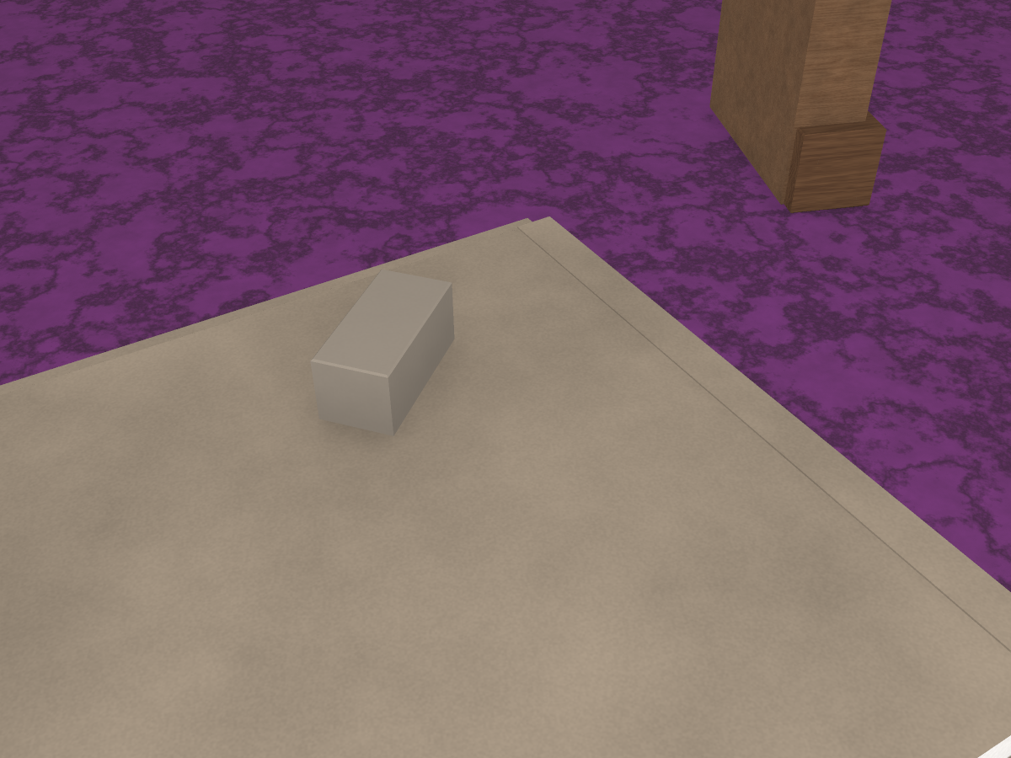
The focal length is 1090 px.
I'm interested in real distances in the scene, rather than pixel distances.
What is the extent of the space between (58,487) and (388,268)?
0.11m

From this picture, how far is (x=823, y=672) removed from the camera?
20.9 cm

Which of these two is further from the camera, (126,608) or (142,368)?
(142,368)

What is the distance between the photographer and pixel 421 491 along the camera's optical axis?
0.25 metres

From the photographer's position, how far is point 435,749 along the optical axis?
19.7 centimetres

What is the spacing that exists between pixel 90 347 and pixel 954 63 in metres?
2.71

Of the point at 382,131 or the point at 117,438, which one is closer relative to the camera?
the point at 117,438

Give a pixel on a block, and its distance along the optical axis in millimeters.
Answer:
(383, 352), 257 millimeters

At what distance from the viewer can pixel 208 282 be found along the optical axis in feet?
8.21

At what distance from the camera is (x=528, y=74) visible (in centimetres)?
338.0

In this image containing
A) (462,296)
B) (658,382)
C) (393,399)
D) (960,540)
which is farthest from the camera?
(960,540)

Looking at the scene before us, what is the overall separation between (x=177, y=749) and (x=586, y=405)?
12.4 cm

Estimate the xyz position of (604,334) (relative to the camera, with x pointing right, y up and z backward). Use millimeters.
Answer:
(27, 12, -293)

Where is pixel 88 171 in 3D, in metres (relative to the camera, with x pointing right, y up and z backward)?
(-1.116, 0.555, -2.916)

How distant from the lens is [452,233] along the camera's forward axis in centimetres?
265.9

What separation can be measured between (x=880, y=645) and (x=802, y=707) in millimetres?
23

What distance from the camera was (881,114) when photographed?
3.15 metres

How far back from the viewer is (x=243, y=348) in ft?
0.95
